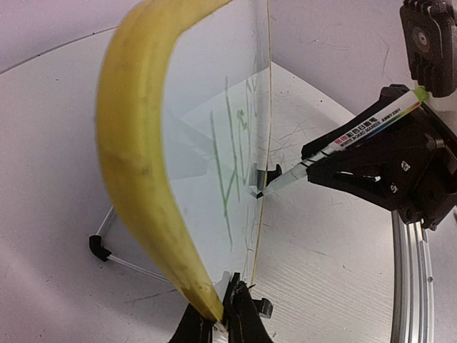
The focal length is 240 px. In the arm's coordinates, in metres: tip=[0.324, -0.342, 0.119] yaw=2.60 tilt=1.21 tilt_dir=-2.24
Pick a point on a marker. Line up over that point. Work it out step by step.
Marker: at (411, 99)
Going straight down, the gripper lands at: (177, 318)
Error right in the image ≈ 0.093 m
Error up in the image ≈ 0.082 m
Image right, in the arm's axes = (cos(yaw), sin(yaw)) = (cos(2.60), sin(2.60)) = (-0.857, 0.516)
Image up, in the arm's axes = (-sin(yaw), cos(yaw)) = (-0.516, -0.857)
Move = error right * image right + error up * image up = 0.093 * (-0.857, 0.516) + 0.082 * (-0.516, -0.857) = (-0.122, -0.022) m
Goal = tip + move = (0.324, -0.342) + (-0.122, -0.022) = (0.202, -0.364) m
Distance to move = sqrt((-0.122)^2 + (-0.022)^2) = 0.124 m
Already lined up (within 0.02 m)? 0.124 >= 0.02, so no
